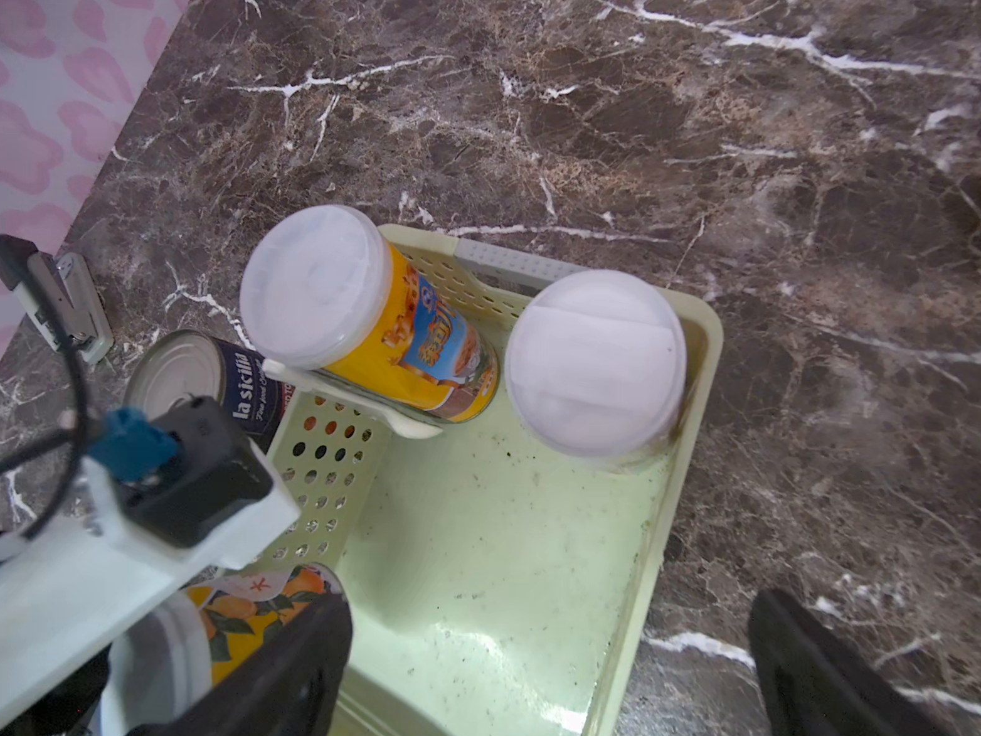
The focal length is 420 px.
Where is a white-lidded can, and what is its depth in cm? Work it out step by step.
Pixel: (596, 346)
Opposite edges: (571, 455), (623, 273)
Size in pixels = √((623 − 571)² + (455 − 273)²) = 189 px
Real size ≈ 6.5 cm
Distance from the camera = focal length × real size ÷ size in pixels = 420 × 6.5 ÷ 189 = 14.4 cm
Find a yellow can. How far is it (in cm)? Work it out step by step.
Pixel: (342, 309)
Opposite edges: (352, 382), (397, 252)
Size in pixels = √((397 − 352)² + (382 − 252)²) = 138 px
Real size ≈ 5.6 cm
Distance from the camera = focal length × real size ÷ size in pixels = 420 × 5.6 ÷ 138 = 17.0 cm
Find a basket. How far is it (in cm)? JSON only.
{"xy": [492, 547], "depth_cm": 26.9}
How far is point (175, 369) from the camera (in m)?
0.240
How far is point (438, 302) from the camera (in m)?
0.212
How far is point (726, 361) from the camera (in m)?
0.257
